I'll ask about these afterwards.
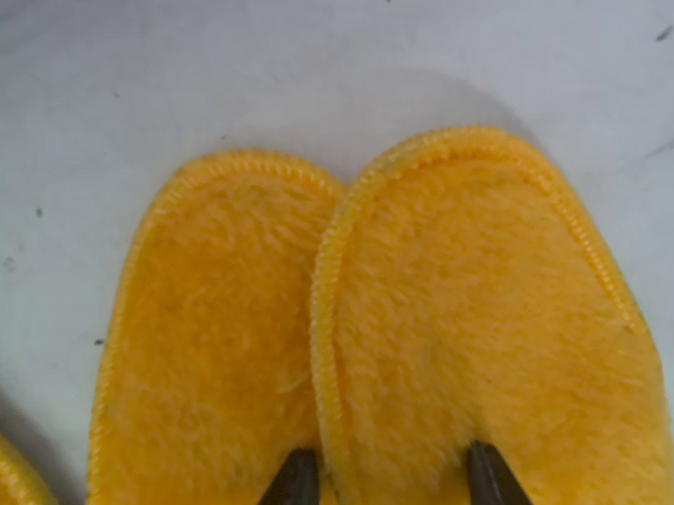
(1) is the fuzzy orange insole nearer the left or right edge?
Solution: right
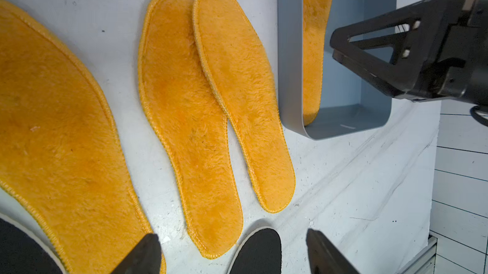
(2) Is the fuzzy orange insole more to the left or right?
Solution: left
